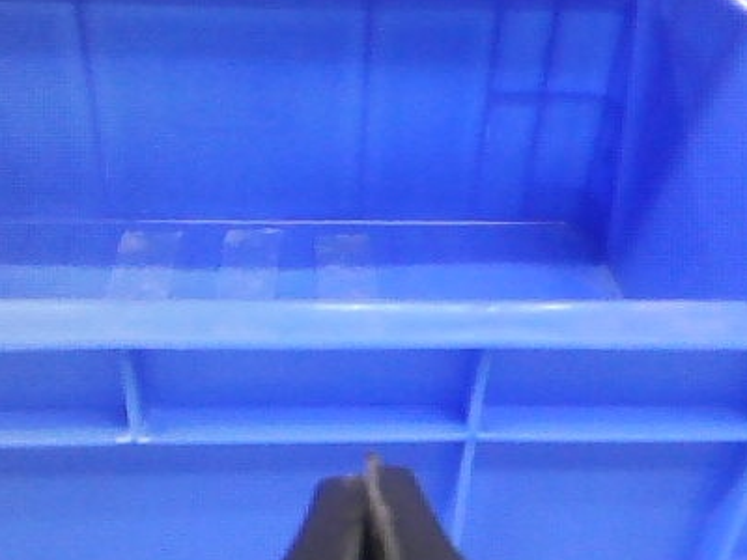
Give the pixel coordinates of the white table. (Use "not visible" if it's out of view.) not visible
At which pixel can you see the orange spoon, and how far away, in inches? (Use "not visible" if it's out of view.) not visible
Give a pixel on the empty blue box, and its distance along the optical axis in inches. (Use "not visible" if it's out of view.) (318, 325), 6.6 inches
